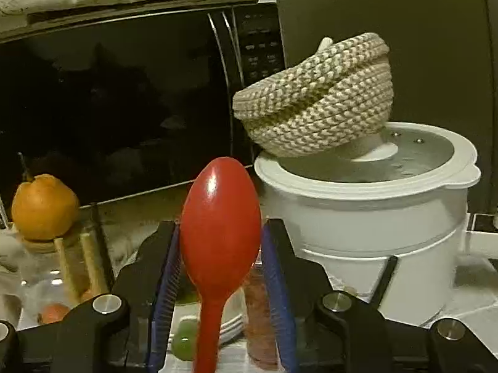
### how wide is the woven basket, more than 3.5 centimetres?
yes

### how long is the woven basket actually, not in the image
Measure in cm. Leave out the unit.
15.3

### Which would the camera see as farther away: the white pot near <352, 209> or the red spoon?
white pot

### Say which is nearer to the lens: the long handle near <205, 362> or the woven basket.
long handle

